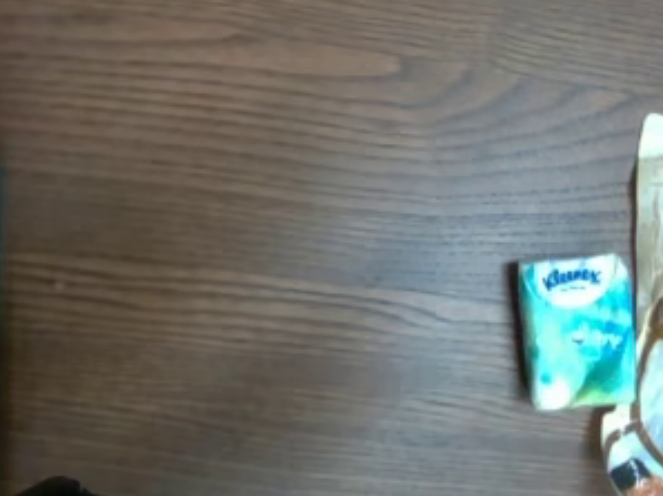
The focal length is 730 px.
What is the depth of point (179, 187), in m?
0.366
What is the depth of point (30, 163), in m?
0.356
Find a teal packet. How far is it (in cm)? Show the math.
Position in the image: (577, 290)
Opposite edges: (572, 259), (584, 406)
Size in pixels = √((584 - 572)² + (406 - 259)²) = 147 px
Real size ≈ 7.3 cm
Distance = focal length · real size / size in pixels = 730 · 7.3 / 147 = 36.3 cm
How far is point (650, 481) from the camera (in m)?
0.374
